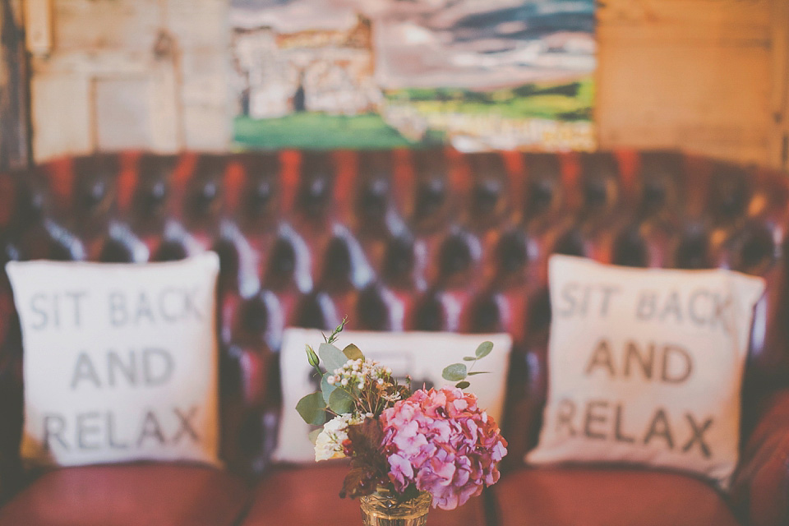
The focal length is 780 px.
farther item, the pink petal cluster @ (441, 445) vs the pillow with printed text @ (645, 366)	pillow with printed text
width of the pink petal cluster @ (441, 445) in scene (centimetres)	15
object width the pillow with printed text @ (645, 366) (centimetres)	42
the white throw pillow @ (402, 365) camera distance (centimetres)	150
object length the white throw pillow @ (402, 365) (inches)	18
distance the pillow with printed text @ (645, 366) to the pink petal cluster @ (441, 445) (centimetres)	66
